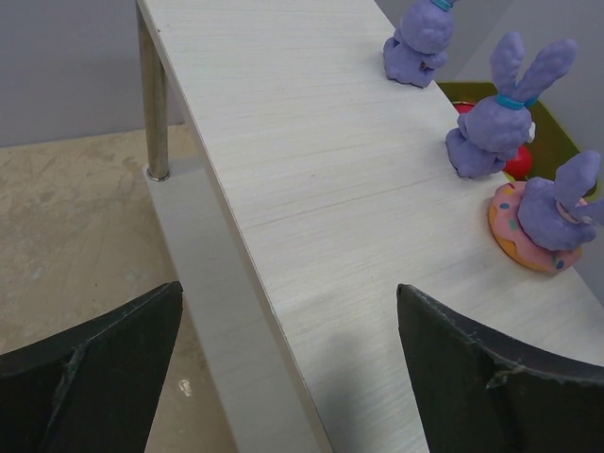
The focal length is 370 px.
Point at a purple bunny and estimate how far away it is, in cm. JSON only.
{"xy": [413, 54], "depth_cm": 26.0}
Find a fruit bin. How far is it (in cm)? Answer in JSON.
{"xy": [552, 148], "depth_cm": 70.1}
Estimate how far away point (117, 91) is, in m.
0.526
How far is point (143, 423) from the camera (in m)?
0.112
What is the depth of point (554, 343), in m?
0.202
